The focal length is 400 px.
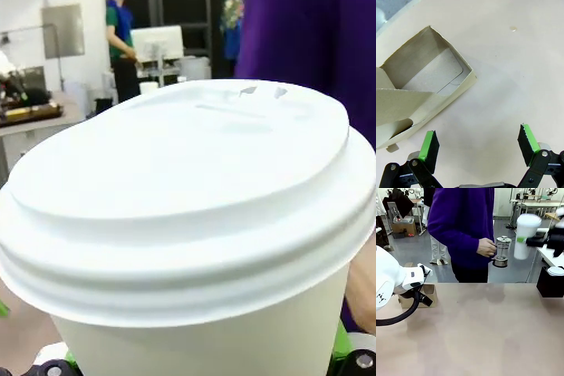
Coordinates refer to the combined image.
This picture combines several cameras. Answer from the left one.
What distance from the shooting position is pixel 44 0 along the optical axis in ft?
17.840

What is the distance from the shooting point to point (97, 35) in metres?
5.922

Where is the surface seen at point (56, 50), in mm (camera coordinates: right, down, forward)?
(-2000, -2101, 5734)

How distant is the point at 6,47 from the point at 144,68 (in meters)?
2.286

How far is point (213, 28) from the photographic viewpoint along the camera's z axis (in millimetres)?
6580

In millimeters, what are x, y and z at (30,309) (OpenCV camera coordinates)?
(-288, 221, 682)

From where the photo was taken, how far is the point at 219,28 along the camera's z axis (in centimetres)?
659.9

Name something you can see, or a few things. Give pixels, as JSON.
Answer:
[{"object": "cup", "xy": [187, 259]}]

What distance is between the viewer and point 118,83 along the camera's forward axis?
14.259ft

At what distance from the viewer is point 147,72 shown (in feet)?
16.553

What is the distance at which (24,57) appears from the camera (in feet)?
18.364

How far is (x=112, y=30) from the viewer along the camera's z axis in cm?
398.4
